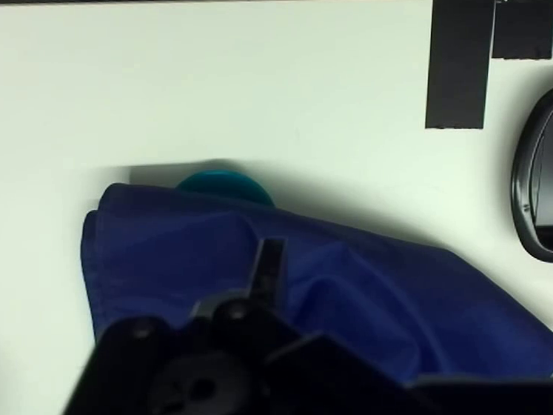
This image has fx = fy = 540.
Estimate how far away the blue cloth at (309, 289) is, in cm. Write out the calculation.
Physical span ≈ 41.4 cm
Opposite edges: (82, 253), (547, 327)
Span in pixels = √((547 - 82)² + (327 - 253)²) = 471 px
Depth = focal length × physical span / span in pixels = 540 × 41.4 / 471 = 47.5 cm
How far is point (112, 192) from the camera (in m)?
0.45
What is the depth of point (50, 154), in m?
0.47
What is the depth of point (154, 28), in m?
0.44
